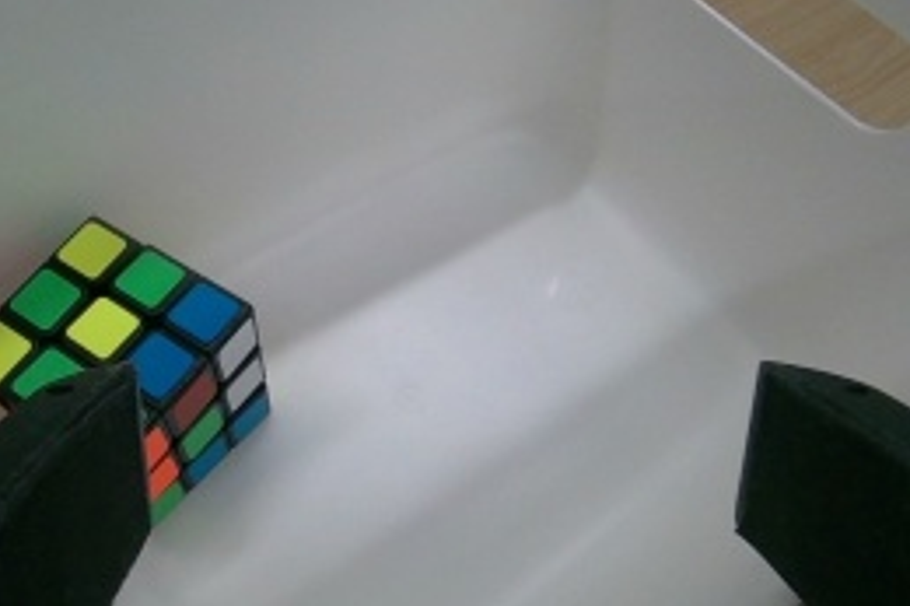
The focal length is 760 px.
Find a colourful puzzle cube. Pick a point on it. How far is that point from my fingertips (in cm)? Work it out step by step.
Where the fingertips would meet: pixel (432, 412), depth ≈ 11.4 cm
Colourful puzzle cube: pixel (113, 303), depth ≈ 20.0 cm
Ahead = object depth - fingertip depth = 20.0 - 11.4 = 8.6 cm
Right of the fingertips ≈ -7.7 cm
Down from the fingertips ≈ -2.3 cm
Total distance = √(ahead² + right² + down²) = √(8.6² + (-7.7)² + (-2.3)²) = 11.8 cm
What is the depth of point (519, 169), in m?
0.301
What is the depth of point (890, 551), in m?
0.073
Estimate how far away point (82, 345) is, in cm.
19.4
